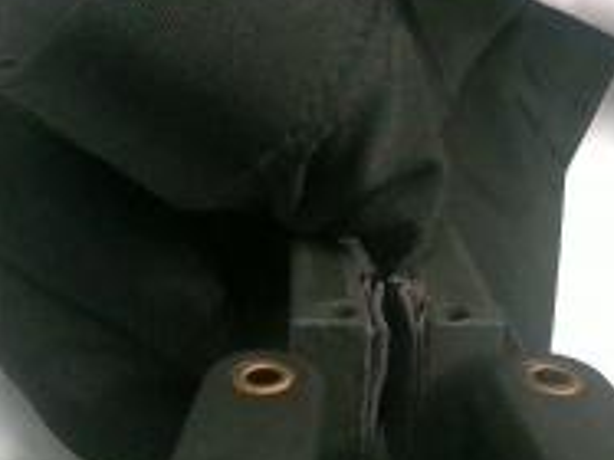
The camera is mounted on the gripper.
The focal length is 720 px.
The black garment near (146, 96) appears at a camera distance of 9 centimeters.
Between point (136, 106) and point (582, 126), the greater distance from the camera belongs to point (582, 126).
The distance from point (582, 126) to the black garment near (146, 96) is 18 centimeters.
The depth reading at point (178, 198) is 9 centimeters.
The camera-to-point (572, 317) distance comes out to 18 centimeters.
